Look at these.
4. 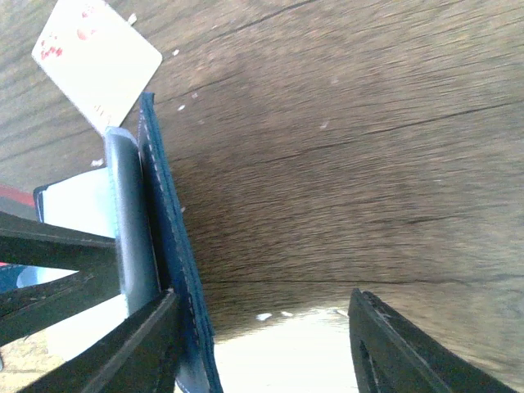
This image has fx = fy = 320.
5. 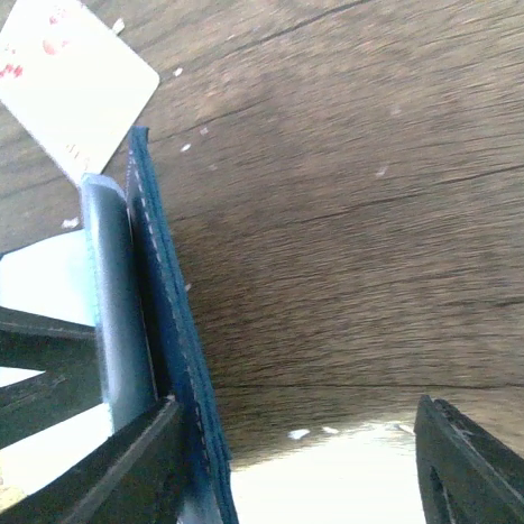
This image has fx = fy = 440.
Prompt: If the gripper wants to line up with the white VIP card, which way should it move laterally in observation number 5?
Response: left

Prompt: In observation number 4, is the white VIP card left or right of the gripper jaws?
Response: left

